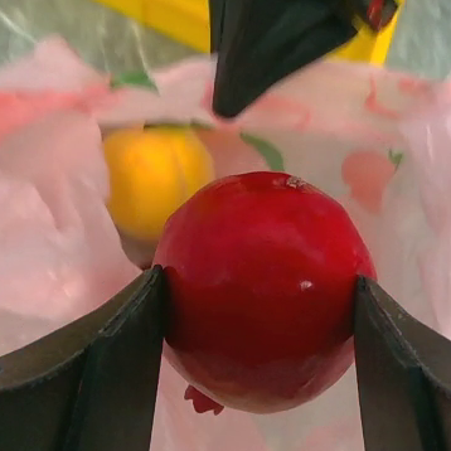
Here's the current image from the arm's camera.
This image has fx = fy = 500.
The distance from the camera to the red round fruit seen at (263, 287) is 12.9 centimeters.
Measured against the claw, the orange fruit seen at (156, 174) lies left.
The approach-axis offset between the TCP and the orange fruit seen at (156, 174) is 9.4 centimeters.
